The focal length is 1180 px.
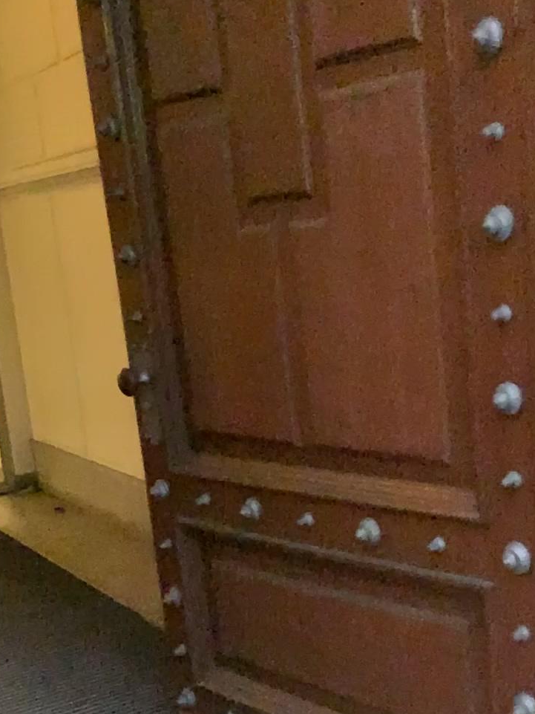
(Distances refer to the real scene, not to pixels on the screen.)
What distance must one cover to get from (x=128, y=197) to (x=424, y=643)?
134 cm

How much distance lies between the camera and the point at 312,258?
249 cm

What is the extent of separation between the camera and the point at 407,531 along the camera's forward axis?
93.9 inches

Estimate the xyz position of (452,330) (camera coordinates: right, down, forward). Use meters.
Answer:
(0.34, -0.05, 2.19)

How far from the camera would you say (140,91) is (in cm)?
289

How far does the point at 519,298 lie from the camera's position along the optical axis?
6.79 ft

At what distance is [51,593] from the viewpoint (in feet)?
15.4

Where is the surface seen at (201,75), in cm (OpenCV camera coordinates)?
(-14, -62, 269)

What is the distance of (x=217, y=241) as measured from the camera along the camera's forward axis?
9.04 feet

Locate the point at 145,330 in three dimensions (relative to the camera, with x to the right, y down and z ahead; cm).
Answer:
(-31, -6, 307)

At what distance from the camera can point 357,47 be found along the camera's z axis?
2287 millimetres

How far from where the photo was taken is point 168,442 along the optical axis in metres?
3.04

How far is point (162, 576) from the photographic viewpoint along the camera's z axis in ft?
10.4
